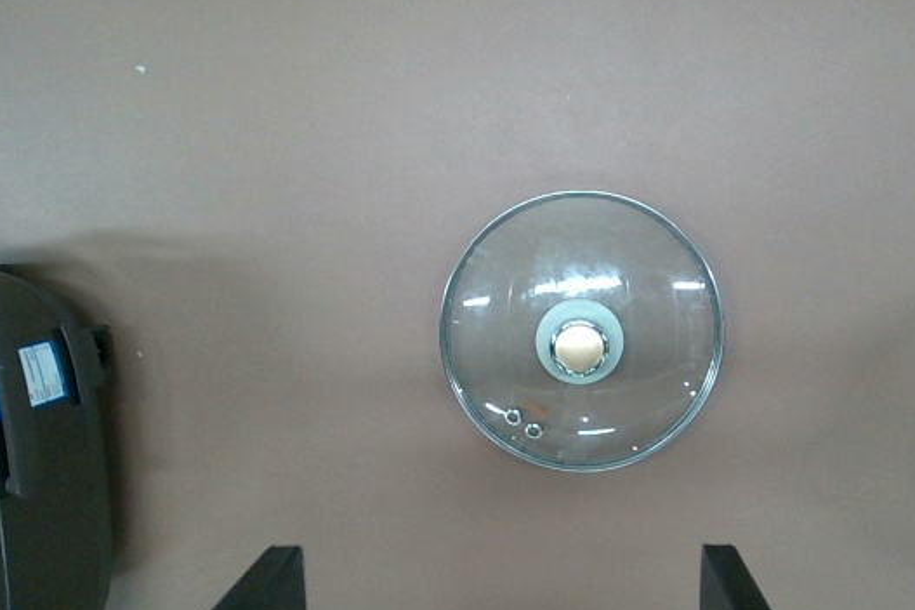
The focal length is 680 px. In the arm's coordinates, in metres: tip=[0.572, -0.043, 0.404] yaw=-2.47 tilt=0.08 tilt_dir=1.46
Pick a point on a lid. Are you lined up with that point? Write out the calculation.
Lid: at (582, 315)
Spot straight below the gripper: (563, 309)
Offset right in the picture ≈ 0.015 m
Offset up in the picture ≈ -0.005 m
Picture right, in the arm's axes = (cos(yaw), sin(yaw)) = (cos(-2.47), sin(-2.47)) = (-0.783, -0.622)
Picture up, in the arm's axes = (-sin(yaw), cos(yaw)) = (0.622, -0.783)
Move = offset right × picture right + offset up × picture up = 0.015 × (-0.783, -0.622) + (-0.005) × (0.622, -0.783) = (-0.015, -0.005) m
New position = tip + move = (0.572, -0.043) + (-0.015, -0.005) = (0.557, -0.048) m
Length of the move = √((-0.015)² + (-0.005)²) = 0.016 m
Lined up (within 0.02 m)? 0.016 < 0.02, so yes
